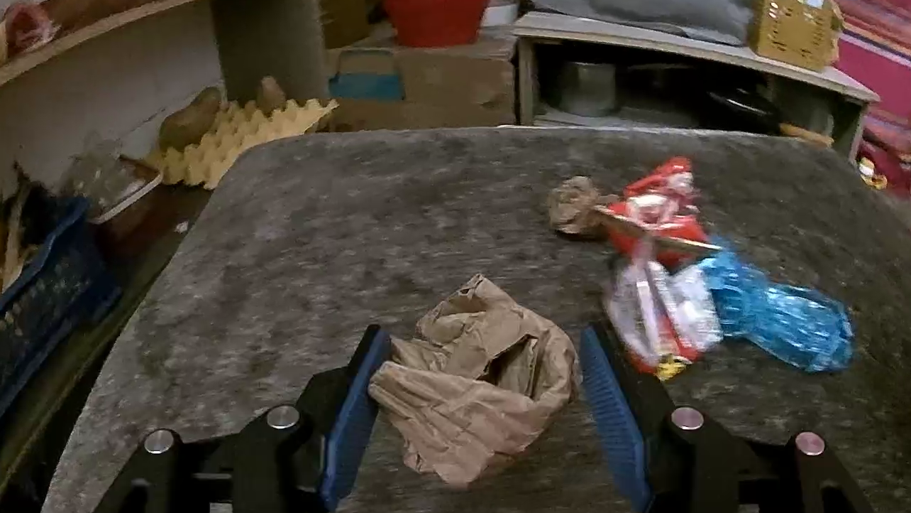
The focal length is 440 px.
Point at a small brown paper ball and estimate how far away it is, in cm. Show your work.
Location: (571, 207)
Edges: (572, 236), (584, 176)
Apparent size = √((584 − 572)² + (236 − 176)²) = 61 px
Real size ≈ 4.3 cm
Distance = focal length × real size / apparent size = 440 × 4.3 / 61 = 31.0 cm
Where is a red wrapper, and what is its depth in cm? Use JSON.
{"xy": [658, 214], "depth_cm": 24.9}
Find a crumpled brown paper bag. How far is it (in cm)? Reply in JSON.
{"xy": [475, 384], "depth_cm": 9.7}
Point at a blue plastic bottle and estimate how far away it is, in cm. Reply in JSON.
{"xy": [780, 320], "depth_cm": 21.0}
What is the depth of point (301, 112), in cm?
71.8
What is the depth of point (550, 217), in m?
0.323
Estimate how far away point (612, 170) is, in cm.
38.7
